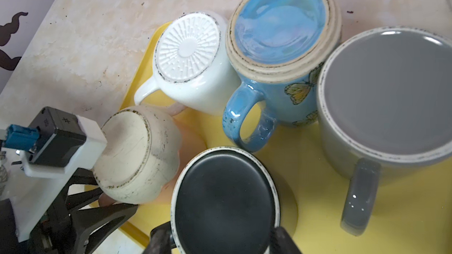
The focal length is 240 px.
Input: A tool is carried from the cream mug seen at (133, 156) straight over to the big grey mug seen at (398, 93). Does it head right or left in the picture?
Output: right
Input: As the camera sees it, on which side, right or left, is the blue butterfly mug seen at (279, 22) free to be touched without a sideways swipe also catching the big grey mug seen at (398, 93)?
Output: left
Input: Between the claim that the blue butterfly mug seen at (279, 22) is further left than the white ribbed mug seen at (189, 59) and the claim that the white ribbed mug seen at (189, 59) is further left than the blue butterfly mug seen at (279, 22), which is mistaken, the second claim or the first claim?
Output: the first claim
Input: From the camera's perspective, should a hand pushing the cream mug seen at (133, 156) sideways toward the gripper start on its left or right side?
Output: left
